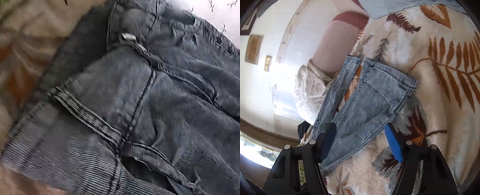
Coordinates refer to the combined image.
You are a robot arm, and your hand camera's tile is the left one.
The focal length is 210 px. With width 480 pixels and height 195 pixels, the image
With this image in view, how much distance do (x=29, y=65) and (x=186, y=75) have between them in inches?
7.16

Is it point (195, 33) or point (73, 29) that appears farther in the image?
point (195, 33)

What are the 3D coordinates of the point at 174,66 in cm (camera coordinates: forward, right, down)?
(26.8, 7.0, -4.1)

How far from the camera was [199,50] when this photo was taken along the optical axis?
319mm

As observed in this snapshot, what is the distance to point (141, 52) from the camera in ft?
0.77

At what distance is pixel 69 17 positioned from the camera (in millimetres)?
274

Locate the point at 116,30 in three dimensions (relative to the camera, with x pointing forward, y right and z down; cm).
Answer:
(25.4, -0.3, -8.2)

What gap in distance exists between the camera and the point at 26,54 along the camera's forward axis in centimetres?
19.5

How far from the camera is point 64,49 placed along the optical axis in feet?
0.70

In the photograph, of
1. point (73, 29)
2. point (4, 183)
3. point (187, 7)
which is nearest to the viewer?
point (4, 183)

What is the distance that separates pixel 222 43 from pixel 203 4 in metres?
0.11

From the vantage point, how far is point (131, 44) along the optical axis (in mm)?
236

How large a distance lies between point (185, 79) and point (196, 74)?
0.097ft

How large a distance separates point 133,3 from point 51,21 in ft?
0.45

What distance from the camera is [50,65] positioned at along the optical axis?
7.74 inches

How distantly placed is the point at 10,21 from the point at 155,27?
0.647 feet

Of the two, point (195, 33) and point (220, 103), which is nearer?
point (220, 103)

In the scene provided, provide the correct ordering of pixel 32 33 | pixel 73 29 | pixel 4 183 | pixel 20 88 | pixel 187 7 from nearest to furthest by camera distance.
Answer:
pixel 4 183 < pixel 20 88 < pixel 32 33 < pixel 73 29 < pixel 187 7

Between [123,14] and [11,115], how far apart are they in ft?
0.68

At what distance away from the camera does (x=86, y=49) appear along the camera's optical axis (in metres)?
0.22

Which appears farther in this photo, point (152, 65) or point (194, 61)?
point (194, 61)

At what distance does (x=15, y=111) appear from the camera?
0.15 metres

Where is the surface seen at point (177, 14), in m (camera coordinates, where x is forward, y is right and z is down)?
(0.336, 0.098, -0.143)
